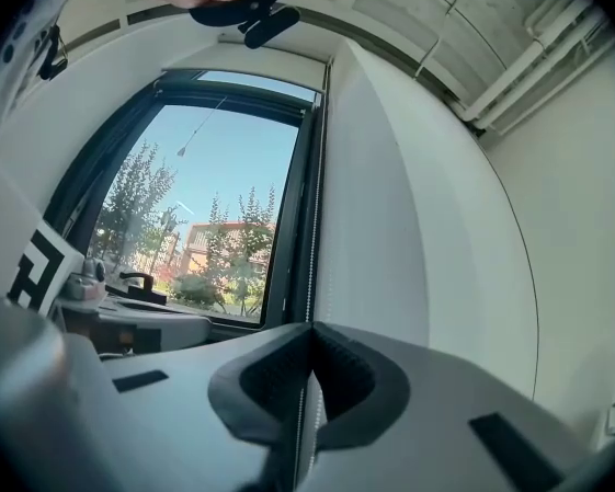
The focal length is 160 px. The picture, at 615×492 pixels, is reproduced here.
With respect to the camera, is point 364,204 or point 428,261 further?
point 364,204

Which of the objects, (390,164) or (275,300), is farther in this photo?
(275,300)

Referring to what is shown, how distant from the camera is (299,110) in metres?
0.509

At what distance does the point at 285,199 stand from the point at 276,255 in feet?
0.452

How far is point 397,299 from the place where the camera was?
0.410 ft

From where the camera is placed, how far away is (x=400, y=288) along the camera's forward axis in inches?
4.76

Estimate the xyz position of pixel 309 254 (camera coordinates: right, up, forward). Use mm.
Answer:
(4, -17, 318)

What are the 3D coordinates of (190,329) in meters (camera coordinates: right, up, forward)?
(-0.100, -0.071, 0.116)

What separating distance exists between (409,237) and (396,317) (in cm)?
6.7

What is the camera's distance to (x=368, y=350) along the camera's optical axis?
0.235 feet

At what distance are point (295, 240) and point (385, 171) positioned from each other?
0.246 meters

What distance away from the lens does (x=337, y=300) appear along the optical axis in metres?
0.214

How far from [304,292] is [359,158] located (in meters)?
0.238

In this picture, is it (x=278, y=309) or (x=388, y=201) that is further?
(x=278, y=309)

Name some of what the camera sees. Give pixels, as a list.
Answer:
- white beaded pull chain [310,273]

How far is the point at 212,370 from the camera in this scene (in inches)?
1.95

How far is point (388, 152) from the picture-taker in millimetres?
150

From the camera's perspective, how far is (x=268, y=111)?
1.617 ft
